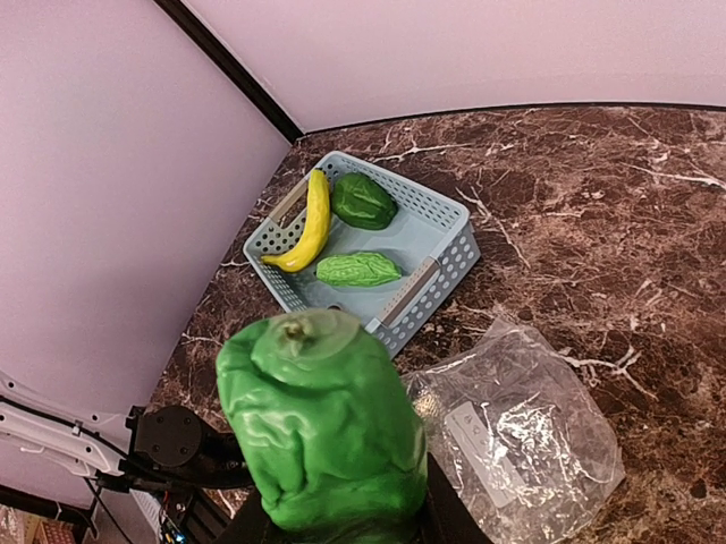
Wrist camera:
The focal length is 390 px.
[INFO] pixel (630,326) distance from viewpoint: 30.2 cm
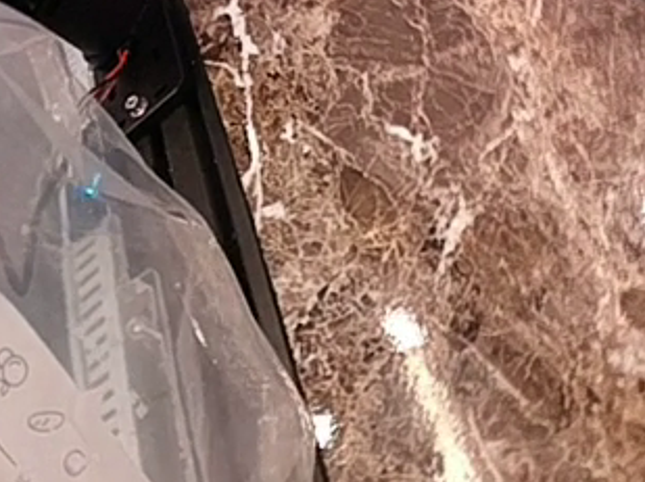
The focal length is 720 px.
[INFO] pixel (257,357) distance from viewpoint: 29.5 cm
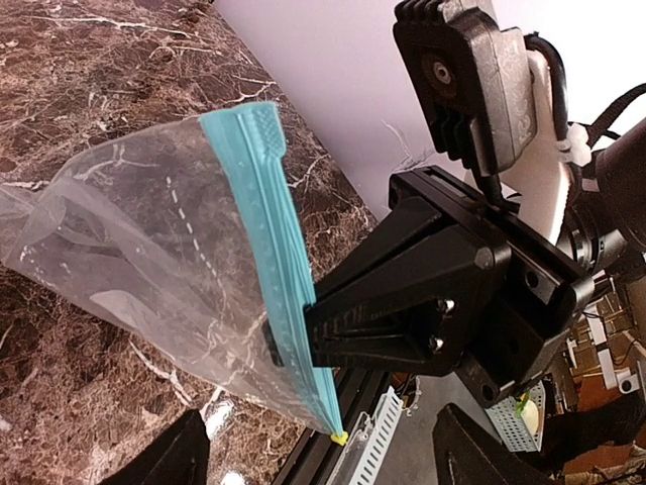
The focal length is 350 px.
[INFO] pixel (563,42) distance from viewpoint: 42.5 cm
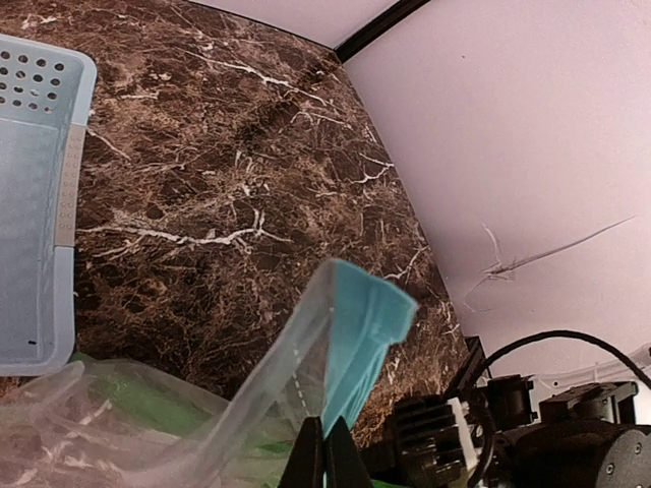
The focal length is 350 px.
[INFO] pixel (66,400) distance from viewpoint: 17.3 cm
